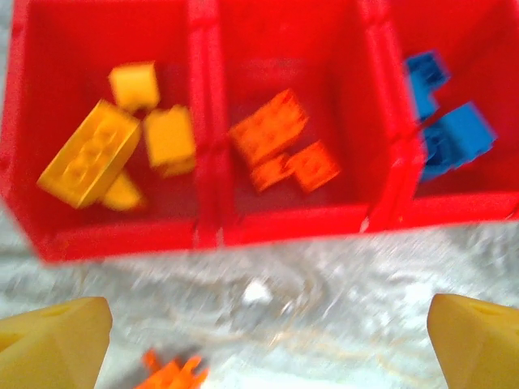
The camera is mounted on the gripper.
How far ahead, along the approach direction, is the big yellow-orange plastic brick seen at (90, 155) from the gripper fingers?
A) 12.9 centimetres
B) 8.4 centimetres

A

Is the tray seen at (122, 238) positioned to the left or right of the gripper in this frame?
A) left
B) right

A

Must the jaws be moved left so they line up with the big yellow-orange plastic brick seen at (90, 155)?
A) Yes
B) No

A

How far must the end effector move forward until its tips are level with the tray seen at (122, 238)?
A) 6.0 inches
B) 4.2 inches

B

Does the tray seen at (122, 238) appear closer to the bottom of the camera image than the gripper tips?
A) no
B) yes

A

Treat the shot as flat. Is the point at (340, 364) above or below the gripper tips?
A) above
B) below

B

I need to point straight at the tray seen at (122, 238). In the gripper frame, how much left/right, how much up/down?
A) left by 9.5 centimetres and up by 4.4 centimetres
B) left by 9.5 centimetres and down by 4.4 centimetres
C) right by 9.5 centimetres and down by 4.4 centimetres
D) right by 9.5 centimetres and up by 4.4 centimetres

B

